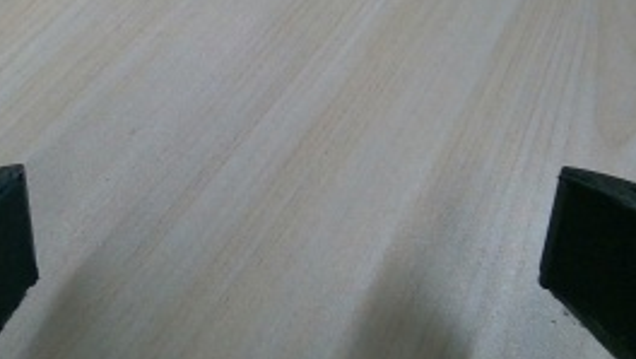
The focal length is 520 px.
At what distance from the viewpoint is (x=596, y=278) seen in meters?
0.087

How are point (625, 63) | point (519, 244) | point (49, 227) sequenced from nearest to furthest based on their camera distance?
point (49, 227) → point (519, 244) → point (625, 63)

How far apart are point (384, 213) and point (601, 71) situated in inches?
3.27

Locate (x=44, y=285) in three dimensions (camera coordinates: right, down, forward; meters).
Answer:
(-0.056, 0.022, 0.102)

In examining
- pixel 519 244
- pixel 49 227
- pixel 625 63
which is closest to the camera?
pixel 49 227

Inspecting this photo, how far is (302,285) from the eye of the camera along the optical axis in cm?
11.5

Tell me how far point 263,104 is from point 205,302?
0.051 m

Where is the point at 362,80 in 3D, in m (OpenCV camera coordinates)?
(0.011, -0.026, 0.142)

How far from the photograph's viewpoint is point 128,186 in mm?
115

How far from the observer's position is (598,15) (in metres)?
0.170

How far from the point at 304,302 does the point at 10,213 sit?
0.205ft

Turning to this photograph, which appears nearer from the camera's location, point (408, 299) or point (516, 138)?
point (408, 299)

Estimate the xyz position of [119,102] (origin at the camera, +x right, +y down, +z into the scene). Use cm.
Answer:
(-4.9, -1.9, 12.4)

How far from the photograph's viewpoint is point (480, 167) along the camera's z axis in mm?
138

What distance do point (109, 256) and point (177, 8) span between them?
2.83 inches

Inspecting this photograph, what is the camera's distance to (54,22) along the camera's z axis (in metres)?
0.129

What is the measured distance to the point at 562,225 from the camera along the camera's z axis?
93 mm

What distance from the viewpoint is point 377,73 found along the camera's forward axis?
14.4cm

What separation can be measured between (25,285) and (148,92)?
0.061 m

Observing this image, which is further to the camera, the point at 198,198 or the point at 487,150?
the point at 487,150

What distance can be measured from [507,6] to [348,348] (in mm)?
114

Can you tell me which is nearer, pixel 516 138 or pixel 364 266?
pixel 364 266

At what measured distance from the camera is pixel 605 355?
12.3 centimetres
